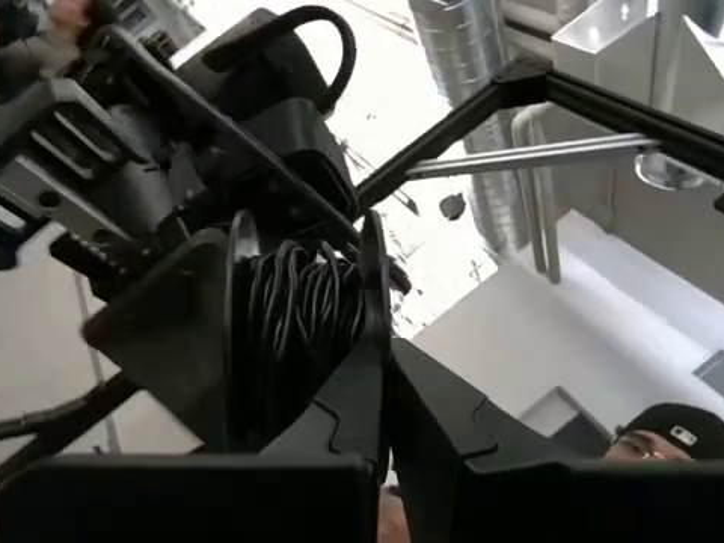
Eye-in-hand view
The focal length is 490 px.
distance the reel at 299,325 and point 156,245
That's roughly 79 millimeters.

What's the depth to the reel at 299,325?
111 millimeters.

In this photo, does point 124,266 lie less than 100 millimeters from the point the shot was taken from?
No

If I'm looking through this camera, how far away is point 156,245?
Close to 162 millimeters.

How far is it from point 124,266 over to point 554,121?
Roughly 2848 millimeters in a straight line.

What depth does the camera see point 512,184 at?
3693 millimeters.

Identify the one closer to the camera: point 506,201 or point 554,121.
It looks like point 554,121 is nearer.

